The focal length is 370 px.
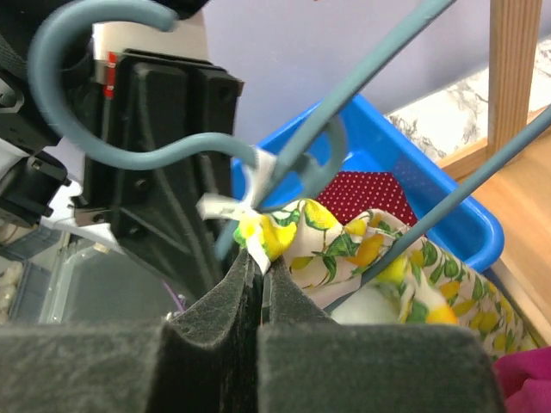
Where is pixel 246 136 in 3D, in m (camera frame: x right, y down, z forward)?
(-0.059, -0.145, 0.773)

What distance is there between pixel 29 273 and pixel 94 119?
2471 millimetres

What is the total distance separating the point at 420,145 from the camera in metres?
0.66

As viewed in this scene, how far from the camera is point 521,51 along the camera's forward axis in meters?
0.41

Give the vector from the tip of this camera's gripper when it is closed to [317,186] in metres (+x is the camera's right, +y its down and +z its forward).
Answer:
(0.022, -0.028, 0.010)

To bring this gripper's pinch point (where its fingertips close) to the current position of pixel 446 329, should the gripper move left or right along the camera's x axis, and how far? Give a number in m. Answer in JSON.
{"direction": "right", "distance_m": 0.020}

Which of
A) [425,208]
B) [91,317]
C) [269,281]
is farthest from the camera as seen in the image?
[91,317]

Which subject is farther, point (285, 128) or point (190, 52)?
point (285, 128)

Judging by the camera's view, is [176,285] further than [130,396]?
Yes

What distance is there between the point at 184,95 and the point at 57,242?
277.6cm

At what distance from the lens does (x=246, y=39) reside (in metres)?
0.62

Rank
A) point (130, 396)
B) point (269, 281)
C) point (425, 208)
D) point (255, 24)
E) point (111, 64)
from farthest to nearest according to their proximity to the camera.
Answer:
point (255, 24) → point (425, 208) → point (111, 64) → point (269, 281) → point (130, 396)

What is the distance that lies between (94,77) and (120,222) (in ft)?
0.24

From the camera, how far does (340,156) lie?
0.484 feet

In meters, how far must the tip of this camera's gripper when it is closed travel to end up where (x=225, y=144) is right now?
0.05

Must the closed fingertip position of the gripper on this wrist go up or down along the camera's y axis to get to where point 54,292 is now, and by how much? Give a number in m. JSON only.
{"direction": "down", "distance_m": 0.198}

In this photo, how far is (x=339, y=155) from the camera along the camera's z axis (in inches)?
5.79

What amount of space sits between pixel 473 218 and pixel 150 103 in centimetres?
38.2

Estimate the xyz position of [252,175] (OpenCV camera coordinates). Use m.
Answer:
(-0.009, -0.013, 0.152)

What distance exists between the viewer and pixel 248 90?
27.30 inches

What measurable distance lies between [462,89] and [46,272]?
247.2 centimetres

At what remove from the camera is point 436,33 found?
0.67m

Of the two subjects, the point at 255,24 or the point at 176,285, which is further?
the point at 255,24

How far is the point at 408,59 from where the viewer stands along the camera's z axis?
2.286ft

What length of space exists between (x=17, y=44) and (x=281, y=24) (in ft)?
1.61

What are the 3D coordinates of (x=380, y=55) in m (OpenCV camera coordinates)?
(0.035, -0.050, 0.124)

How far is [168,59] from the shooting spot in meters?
0.17
